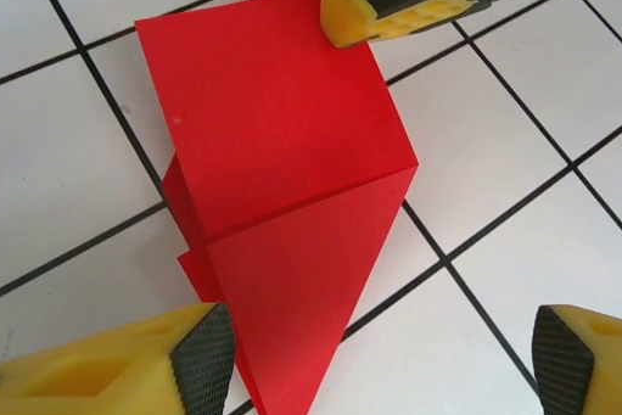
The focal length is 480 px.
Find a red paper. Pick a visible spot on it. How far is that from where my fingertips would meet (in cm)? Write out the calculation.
Where the fingertips would meet: at (383, 326), depth ≈ 9.4 cm
Red paper: at (293, 167), depth ≈ 21.2 cm
Ahead = object depth − fingertip depth = 21.2 − 9.4 = 11.8 cm
Right of the fingertips ≈ -3.8 cm
Down from the fingertips ≈ -2.7 cm
Straight-line distance = √(ahead² + right² + down²) = √(11.8² + (-3.8)² + (-2.7)²) = 12.7 cm
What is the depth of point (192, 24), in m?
0.215
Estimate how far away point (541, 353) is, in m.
0.091
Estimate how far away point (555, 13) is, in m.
0.328
